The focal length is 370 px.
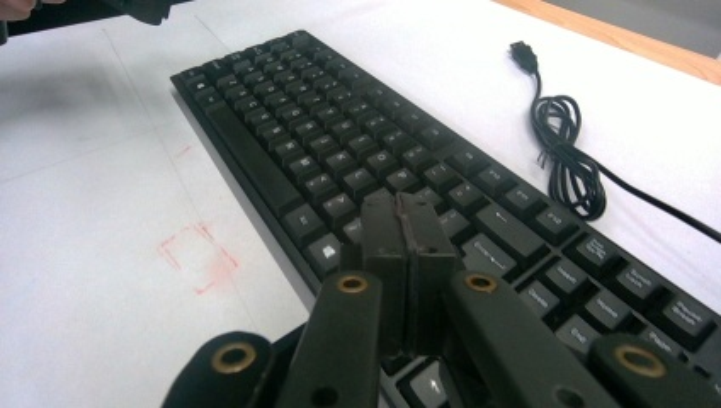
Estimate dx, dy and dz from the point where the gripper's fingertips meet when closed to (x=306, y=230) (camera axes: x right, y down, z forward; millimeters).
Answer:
(-35, 4, 69)

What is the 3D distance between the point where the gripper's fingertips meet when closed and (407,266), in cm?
3.3

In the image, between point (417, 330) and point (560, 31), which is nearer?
point (417, 330)

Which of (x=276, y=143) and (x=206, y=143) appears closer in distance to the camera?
(x=276, y=143)

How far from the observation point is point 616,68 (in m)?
0.322

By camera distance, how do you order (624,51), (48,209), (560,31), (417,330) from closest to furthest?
(417,330) < (48,209) < (624,51) < (560,31)

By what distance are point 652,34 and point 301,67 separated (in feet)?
1.207

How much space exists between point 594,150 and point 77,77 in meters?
0.421

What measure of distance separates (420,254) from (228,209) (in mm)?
166

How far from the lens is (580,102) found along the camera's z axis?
0.287 metres

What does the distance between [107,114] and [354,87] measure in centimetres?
19.3

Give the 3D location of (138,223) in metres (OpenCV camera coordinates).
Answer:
(-0.128, 0.011, 0.212)

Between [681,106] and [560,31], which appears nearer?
[681,106]

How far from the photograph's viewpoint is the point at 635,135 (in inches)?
10.24

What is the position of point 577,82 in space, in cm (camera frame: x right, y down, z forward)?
(18.3, -10.2, 30.6)

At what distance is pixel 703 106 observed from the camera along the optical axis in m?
0.285

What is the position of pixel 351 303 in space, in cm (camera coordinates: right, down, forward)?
(-0.1, 1.8, 6.6)

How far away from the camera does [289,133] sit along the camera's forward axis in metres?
0.239

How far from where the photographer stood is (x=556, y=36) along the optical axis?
362 mm

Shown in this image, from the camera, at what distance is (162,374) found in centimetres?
15.6

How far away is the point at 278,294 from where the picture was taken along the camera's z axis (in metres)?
0.180

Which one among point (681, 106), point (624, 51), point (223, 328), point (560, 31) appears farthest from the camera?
point (560, 31)

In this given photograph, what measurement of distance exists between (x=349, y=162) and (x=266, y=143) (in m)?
0.057

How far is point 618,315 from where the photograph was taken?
0.146 metres

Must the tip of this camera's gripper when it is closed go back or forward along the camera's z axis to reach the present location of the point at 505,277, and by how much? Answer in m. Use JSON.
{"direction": "forward", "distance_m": 0.048}

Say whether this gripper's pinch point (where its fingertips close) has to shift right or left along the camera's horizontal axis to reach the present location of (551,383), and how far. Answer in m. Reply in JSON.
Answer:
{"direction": "right", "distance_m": 0.017}

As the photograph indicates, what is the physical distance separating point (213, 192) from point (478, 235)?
157 mm
